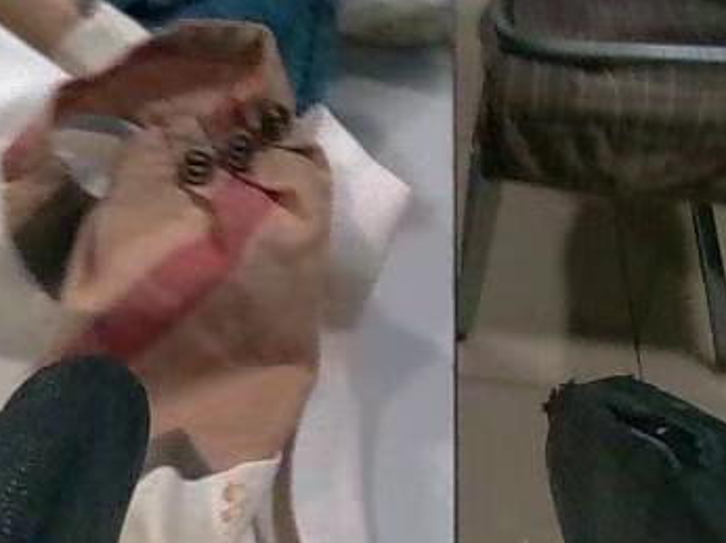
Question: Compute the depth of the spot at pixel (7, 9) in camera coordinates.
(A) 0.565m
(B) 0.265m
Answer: B

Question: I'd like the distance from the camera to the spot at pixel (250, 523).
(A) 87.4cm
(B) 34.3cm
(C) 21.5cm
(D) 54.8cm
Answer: C

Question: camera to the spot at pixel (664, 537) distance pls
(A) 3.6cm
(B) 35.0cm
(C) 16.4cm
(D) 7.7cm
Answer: D

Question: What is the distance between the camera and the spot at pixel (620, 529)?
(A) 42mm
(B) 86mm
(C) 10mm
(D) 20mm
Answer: B

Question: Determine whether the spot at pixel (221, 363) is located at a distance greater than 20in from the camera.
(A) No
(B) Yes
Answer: A

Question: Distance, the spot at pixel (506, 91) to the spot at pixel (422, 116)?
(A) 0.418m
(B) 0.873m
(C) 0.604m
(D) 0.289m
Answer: C

